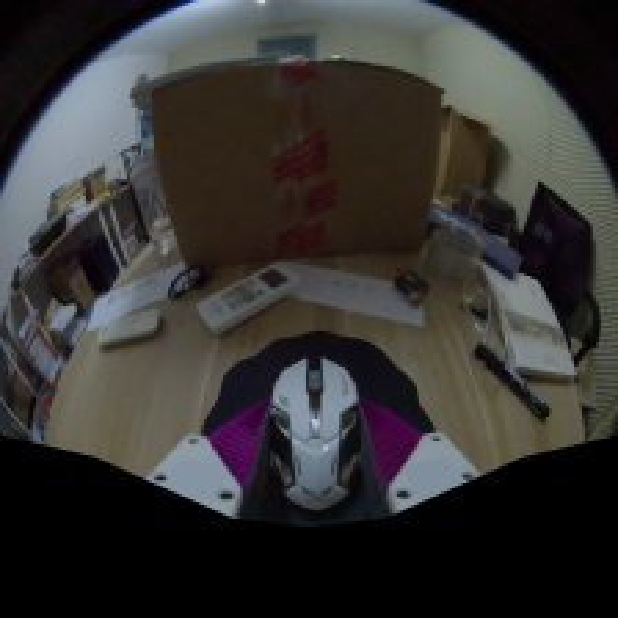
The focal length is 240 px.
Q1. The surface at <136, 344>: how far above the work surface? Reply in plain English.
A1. Relative to the work surface, the height of the surface at <136, 344> is 0 cm.

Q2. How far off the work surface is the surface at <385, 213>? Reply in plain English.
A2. The surface at <385, 213> is 7 cm above the work surface.

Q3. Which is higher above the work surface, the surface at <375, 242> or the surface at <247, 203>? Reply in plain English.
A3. The one that's higher is the surface at <247, 203>.

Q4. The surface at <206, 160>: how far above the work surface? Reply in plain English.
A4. Relative to the work surface, the height of the surface at <206, 160> is 17 cm.

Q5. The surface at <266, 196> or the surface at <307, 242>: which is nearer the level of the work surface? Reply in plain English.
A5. Of the surface at <266, 196> and the surface at <307, 242>, the surface at <307, 242> is lower.

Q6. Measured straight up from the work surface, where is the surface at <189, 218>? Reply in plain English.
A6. Relative to the work surface, the height of the surface at <189, 218> is 9 cm.

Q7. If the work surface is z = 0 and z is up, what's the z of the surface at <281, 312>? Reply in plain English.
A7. Measured up from the work surface, the surface at <281, 312> is at 0 cm.

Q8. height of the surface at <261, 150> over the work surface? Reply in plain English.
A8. Relative to the work surface, the height of the surface at <261, 150> is 17 cm.

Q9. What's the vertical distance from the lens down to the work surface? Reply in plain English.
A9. The lens's height over the work surface is 20 cm.

